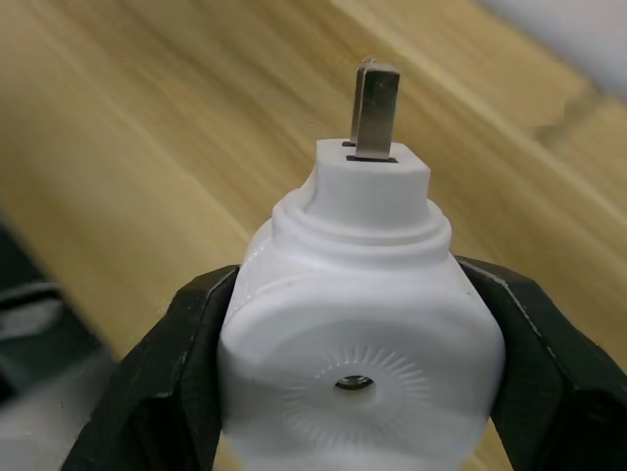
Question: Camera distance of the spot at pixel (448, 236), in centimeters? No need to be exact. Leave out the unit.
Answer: 8

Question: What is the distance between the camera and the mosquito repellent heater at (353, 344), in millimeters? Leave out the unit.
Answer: 68

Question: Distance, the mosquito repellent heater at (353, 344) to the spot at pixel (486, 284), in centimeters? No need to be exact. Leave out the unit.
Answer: 3

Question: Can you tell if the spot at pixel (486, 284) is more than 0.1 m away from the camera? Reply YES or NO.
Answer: NO.

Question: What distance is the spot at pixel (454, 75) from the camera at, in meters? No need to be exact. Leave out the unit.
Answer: 0.24

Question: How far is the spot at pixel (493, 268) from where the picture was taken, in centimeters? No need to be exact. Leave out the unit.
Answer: 8

